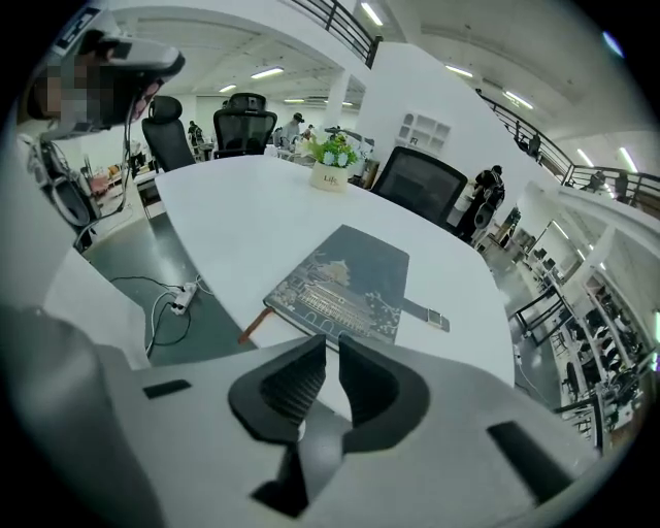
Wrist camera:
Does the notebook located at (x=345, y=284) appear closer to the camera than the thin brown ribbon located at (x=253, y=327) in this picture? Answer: no
